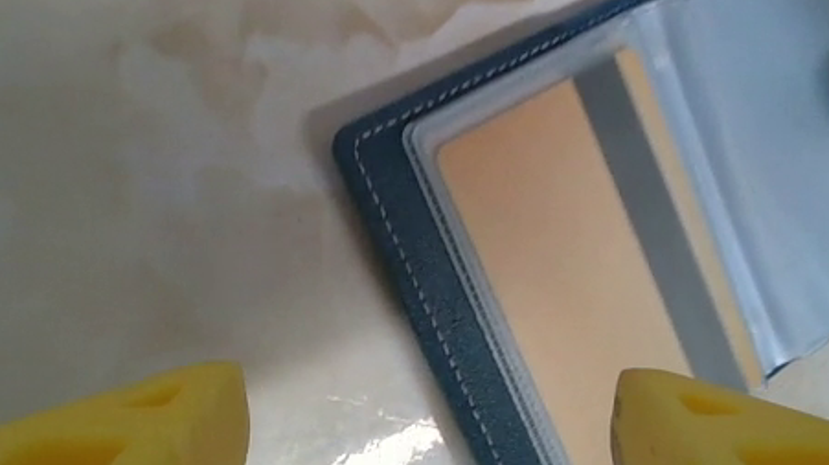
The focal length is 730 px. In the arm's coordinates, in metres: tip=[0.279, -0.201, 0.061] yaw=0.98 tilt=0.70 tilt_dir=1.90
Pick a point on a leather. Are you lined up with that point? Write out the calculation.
Leather: at (370, 149)
Going straight down, the gripper lands at: (318, 337)
Gap right in the picture ≈ 0.007 m
Gap up in the picture ≈ 0.035 m
Picture right, in the arm's axes = (cos(yaw), sin(yaw)) = (cos(0.98), sin(0.98)) = (0.557, 0.830)
Picture up, in the arm's axes = (-sin(yaw), cos(yaw)) = (-0.830, 0.557)
Move = gap right * picture right + gap up * picture up = 0.007 * (0.557, 0.830) + 0.035 * (-0.830, 0.557) = (-0.025, 0.025) m
Target = tip + move = (0.279, -0.201) + (-0.025, 0.025) = (0.254, -0.176) m
Distance to move = sqrt((-0.025)^2 + 0.025^2) = 0.035 m
Lined up (within 0.02 m)? 0.035 >= 0.02, so no
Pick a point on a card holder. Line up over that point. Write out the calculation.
Card holder: at (677, 181)
Going straight down, the gripper lands at: (318, 337)
Gap right in the picture ≈ 0.080 m
Gap up in the picture ≈ 0.030 m
Picture right, in the arm's axes = (cos(yaw), sin(yaw)) = (cos(0.98), sin(0.98)) = (0.557, 0.830)
Picture up, in the arm's axes = (-sin(yaw), cos(yaw)) = (-0.830, 0.557)
Move = gap right * picture right + gap up * picture up = 0.080 * (0.557, 0.830) + 0.030 * (-0.830, 0.557) = (0.020, 0.083) m
Target = tip + move = (0.279, -0.201) + (0.020, 0.083) = (0.299, -0.118) m
Distance to move = sqrt(0.020^2 + 0.083^2) = 0.085 m
Already lined up (within 0.02 m)? 0.085 >= 0.02, so no
